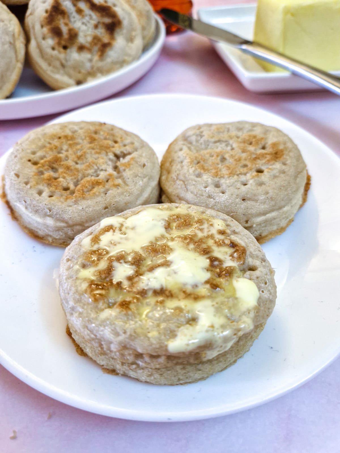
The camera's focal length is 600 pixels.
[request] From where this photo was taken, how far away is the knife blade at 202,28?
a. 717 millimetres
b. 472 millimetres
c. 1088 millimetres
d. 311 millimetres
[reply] b
